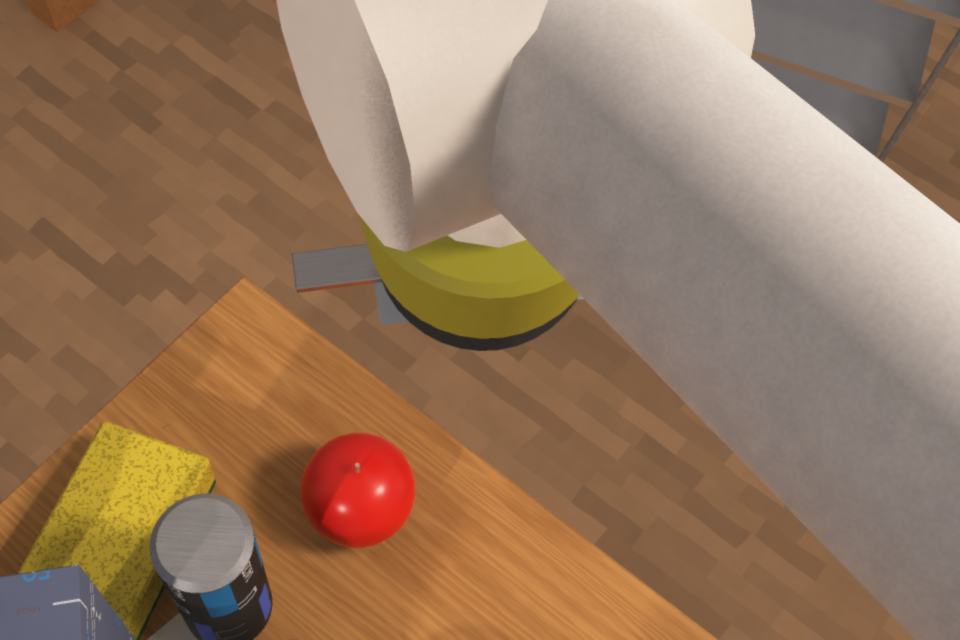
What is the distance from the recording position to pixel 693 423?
168.6 centimetres

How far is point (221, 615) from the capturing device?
2.103ft

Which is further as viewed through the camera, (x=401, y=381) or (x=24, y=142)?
(x=24, y=142)

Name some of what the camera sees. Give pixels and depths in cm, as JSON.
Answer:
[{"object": "sponge", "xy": [119, 517], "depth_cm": 70.8}]

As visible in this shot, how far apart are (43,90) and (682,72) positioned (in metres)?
1.874

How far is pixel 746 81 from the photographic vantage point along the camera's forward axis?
0.581ft

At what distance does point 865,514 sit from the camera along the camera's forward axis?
0.503 feet

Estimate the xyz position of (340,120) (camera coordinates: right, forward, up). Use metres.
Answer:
(-0.025, 0.215, 0.036)

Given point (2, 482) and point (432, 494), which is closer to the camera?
point (432, 494)

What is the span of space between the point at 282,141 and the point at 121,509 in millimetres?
1223

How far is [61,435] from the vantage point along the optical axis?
1.604 meters

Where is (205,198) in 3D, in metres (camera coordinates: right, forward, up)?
(-0.419, 1.802, 0.186)

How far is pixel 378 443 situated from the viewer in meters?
0.722

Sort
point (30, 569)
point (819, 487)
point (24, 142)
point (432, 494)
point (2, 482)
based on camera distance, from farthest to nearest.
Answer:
point (24, 142) > point (2, 482) > point (432, 494) > point (30, 569) > point (819, 487)

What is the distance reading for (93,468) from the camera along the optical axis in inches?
28.37

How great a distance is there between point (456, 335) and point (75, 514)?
0.444m

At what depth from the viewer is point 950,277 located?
154mm

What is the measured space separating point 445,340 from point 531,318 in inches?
1.94
